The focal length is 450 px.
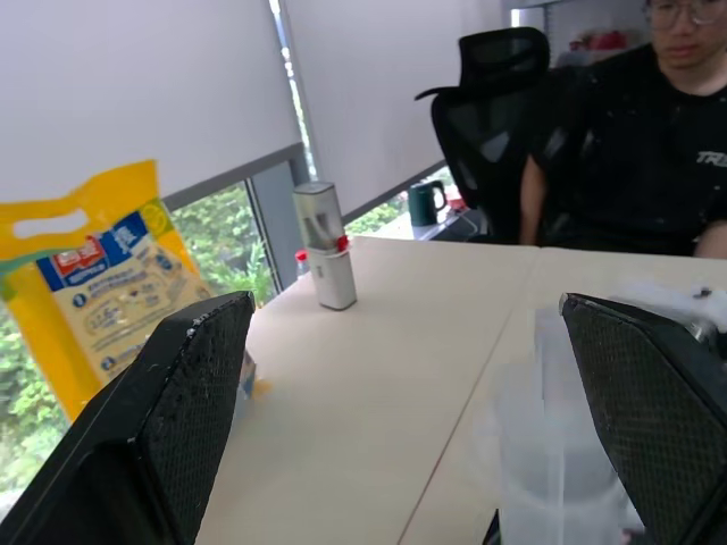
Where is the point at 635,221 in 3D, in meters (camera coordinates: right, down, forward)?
(0.572, -0.114, 0.939)

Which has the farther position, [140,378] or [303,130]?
[303,130]

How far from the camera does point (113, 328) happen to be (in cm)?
34.9

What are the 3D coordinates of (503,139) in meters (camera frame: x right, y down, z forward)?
(0.348, -0.343, 1.119)

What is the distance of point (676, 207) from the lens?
2.950 feet

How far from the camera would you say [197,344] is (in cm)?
7.4

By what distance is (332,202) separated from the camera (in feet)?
2.019

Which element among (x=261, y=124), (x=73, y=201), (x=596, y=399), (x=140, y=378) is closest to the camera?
(x=140, y=378)

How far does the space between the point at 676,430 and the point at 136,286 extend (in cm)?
38.2

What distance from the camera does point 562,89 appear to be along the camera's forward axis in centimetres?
97.3

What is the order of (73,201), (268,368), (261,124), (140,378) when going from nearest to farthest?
(140,378) < (73,201) < (268,368) < (261,124)

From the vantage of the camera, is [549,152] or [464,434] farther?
[549,152]

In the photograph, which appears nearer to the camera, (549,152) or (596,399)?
(596,399)

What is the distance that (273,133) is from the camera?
1004 millimetres

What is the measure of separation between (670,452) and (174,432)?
74 millimetres

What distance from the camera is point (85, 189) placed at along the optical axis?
38.0 centimetres

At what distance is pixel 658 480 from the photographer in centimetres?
7.0

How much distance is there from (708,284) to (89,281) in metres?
0.719

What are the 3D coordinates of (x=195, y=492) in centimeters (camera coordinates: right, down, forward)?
(-2.7, 3.4, 7.1)

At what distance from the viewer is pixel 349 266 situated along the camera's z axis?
66.1 cm

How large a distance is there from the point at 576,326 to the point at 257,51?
1009mm

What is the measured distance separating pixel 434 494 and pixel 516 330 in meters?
0.251

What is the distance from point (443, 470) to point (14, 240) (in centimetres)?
38.8
